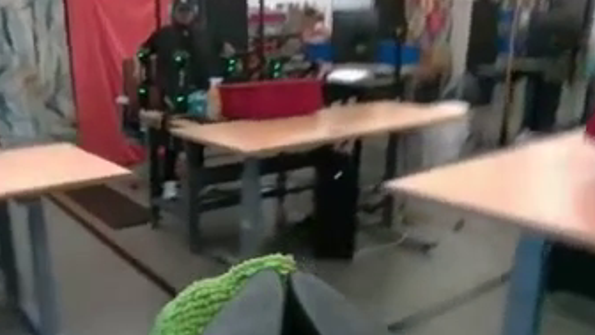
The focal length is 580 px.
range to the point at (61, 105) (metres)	5.485
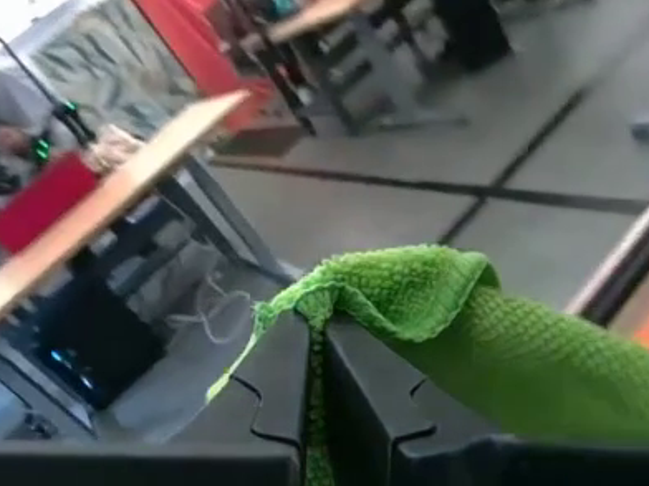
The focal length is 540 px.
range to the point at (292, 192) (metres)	3.559
